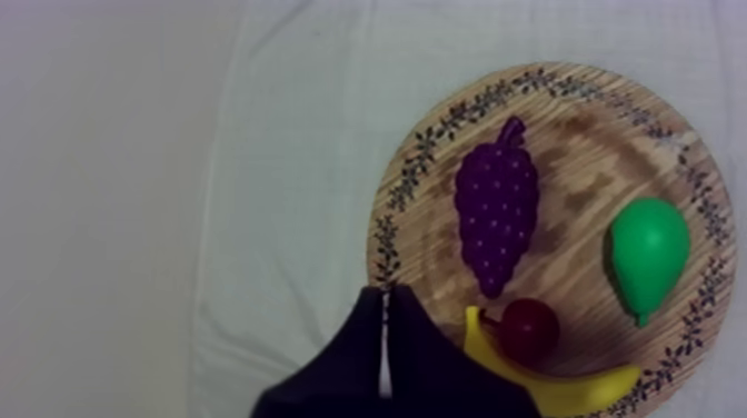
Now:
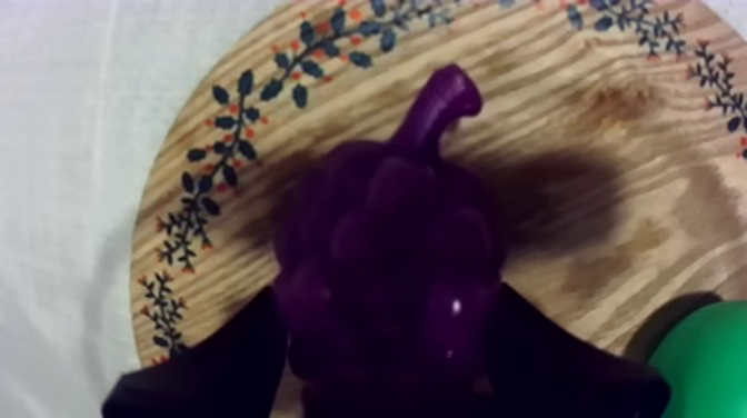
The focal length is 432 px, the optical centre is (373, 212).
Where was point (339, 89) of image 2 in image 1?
[466, 132]
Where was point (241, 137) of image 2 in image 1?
[428, 152]
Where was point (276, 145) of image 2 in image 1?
[442, 155]
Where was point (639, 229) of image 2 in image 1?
[597, 178]
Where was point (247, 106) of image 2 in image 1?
[430, 140]
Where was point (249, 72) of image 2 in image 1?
[431, 127]
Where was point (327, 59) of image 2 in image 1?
[461, 121]
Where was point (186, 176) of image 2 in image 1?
[403, 170]
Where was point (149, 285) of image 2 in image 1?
[380, 221]
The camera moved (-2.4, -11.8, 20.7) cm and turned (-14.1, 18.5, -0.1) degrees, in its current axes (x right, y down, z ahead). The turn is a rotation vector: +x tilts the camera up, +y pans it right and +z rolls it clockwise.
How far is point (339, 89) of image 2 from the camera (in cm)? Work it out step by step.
Match in image 1: (466, 132)
Lens distortion: small
Without the rotation = (466, 132) rotated by (14.1, -18.5, 0.1) degrees = (326, 16)
Parallax in y = 16 - 89 = -73 px
Pixels from centre = 16 - 212 = -196 px
Depth = (focal length * move down - pixels from centre * move ahead) / parallax = (432 * (-11.8) - (-196) * 20.7) / (-73) = (-5097.6 - (-4057.2)) / (-73) = -1040.4 / (-73) = 14.3 cm
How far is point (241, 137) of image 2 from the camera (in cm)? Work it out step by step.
Match in image 1: (428, 152)
Lens distortion: small
Without the rotation = (428, 152) rotated by (14.1, -18.5, 0.1) degrees = (286, 35)
Parallax in y = 35 - 137 = -102 px
Pixels from centre = 35 - 212 = -177 px
Depth = (focal length * move down - pixels from centre * move ahead) / parallax = (432 * (-11.8) - (-177) * 20.7) / (-102) = (-5097.6 - (-3663.9)) / (-102) = -1433.7 / (-102) = 14.1 cm
